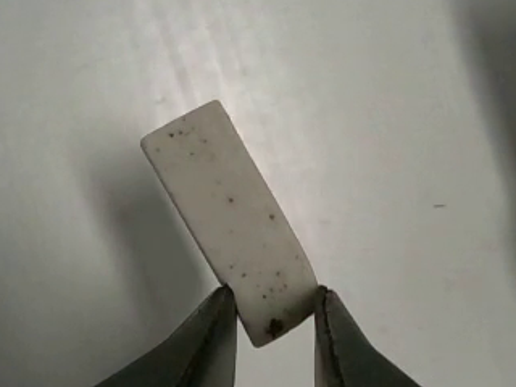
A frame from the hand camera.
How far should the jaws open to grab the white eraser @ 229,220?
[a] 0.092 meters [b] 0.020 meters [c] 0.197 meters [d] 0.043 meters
b
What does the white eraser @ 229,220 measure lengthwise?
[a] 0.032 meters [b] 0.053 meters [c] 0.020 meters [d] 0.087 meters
b
